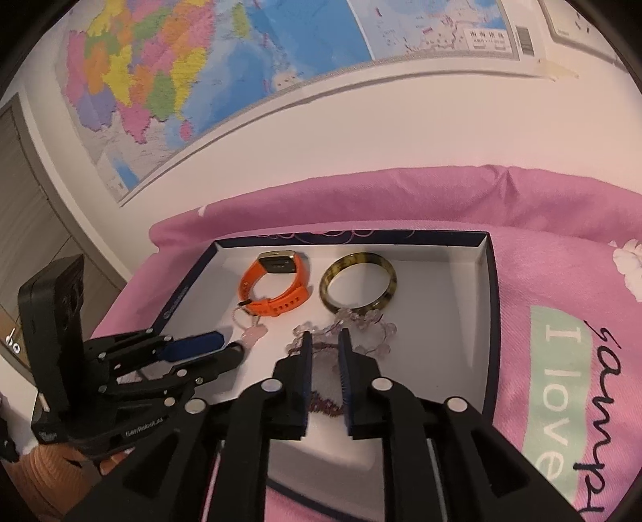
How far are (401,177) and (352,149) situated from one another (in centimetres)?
5.9

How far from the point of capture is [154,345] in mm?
160

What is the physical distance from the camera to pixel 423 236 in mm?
171

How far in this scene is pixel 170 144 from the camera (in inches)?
11.98

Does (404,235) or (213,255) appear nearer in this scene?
(404,235)

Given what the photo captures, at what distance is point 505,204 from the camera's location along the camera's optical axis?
0.177 m

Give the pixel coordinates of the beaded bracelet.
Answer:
(327,403)

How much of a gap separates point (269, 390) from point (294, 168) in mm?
265

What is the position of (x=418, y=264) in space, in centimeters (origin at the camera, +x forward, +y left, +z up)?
(18.5, -7.6, 1.1)

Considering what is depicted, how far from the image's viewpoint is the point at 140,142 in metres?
0.317

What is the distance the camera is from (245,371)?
0.179 metres

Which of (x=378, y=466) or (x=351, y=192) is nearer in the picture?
(x=378, y=466)

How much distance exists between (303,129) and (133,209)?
601 millimetres

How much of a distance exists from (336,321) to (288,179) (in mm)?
203

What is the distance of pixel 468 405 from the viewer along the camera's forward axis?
6.4cm

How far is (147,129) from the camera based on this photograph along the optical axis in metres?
0.289

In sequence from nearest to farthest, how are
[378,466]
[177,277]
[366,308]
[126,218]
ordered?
[378,466] → [366,308] → [177,277] → [126,218]

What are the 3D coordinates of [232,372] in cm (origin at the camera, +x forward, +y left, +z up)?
(18.2, 7.4, -7.7)
